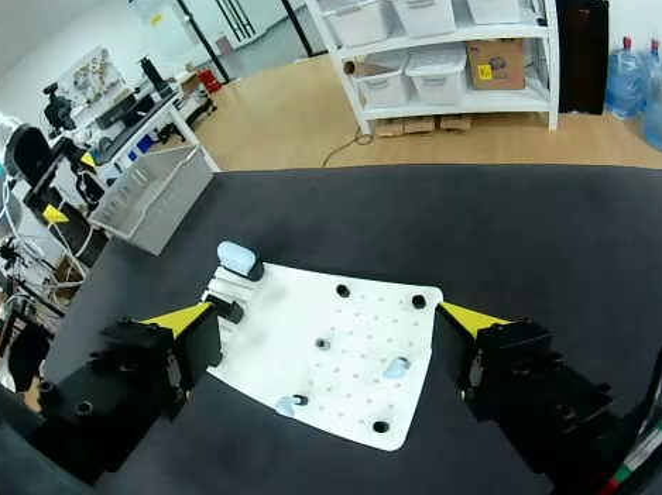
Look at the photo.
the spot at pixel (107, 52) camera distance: 259.3cm.
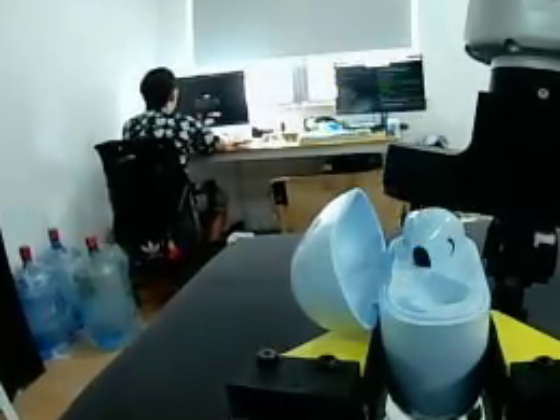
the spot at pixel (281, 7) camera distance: 277.7cm.
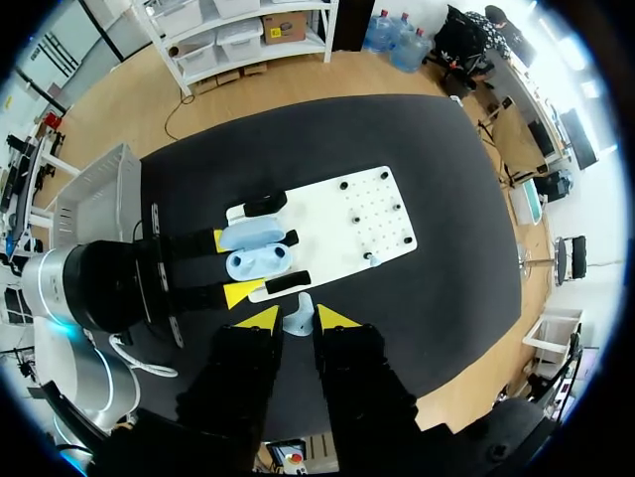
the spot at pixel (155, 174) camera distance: 34.4cm.
